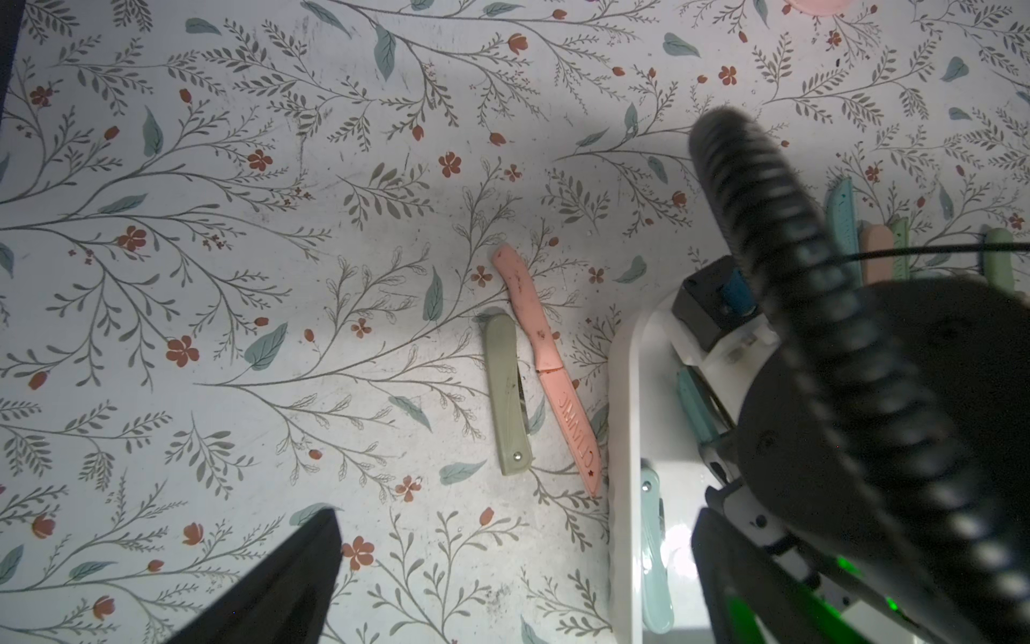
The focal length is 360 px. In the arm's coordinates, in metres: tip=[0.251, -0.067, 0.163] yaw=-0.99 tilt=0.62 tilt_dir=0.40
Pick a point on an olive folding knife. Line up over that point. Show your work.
Olive folding knife: at (506, 395)
Spot straight below the gripper: (486, 433)
Offset right in the image ~ 0.012 m
Offset up in the image ~ 0.024 m
Image right, in the arm's axes = (cos(yaw), sin(yaw)) = (cos(-0.99), sin(-0.99)) = (0.549, -0.836)
Image up, in the arm's axes = (-sin(yaw), cos(yaw)) = (0.836, 0.549)
Move = offset right * image right + offset up * image up = 0.012 * (0.549, -0.836) + 0.024 * (0.836, 0.549) = (0.027, 0.003) m
New position = tip + move = (0.251, -0.067) + (0.027, 0.003) = (0.278, -0.064) m
Distance to move = sqrt(0.027**2 + 0.003**2) = 0.027 m
Already lined up (within 0.02 m)? 0.027 >= 0.02, so no
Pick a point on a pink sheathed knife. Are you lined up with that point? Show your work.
Pink sheathed knife: at (550, 368)
Spot straight below the gripper: (486, 433)
Offset right in the image ~ 0.044 m
Offset up in the image ~ 0.041 m
Image right, in the arm's axes = (cos(yaw), sin(yaw)) = (cos(-0.99), sin(-0.99)) = (0.549, -0.836)
Image up, in the arm's axes = (-sin(yaw), cos(yaw)) = (0.836, 0.549)
Move = offset right * image right + offset up * image up = 0.044 * (0.549, -0.836) + 0.041 * (0.836, 0.549) = (0.058, -0.014) m
New position = tip + move = (0.251, -0.067) + (0.058, -0.014) = (0.309, -0.081) m
Distance to move = sqrt(0.058**2 + (-0.014)**2) = 0.060 m
Lined up (within 0.02 m)? 0.060 >= 0.02, so no
